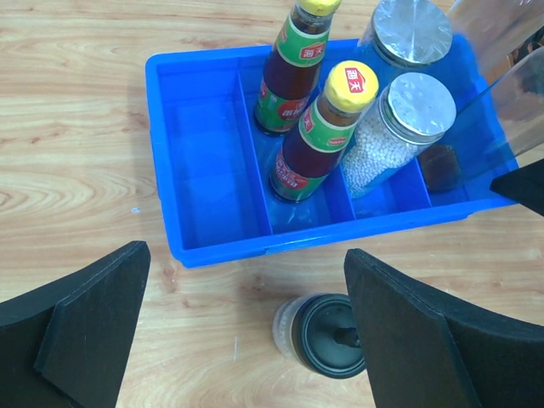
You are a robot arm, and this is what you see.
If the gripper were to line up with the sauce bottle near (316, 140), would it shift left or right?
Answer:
right
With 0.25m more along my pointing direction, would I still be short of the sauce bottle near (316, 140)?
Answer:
no
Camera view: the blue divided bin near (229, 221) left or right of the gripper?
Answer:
left
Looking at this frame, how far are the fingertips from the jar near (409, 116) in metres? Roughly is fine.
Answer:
0.20m
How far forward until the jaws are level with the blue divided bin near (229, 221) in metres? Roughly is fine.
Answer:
0.16m
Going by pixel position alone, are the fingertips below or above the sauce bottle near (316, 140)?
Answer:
below
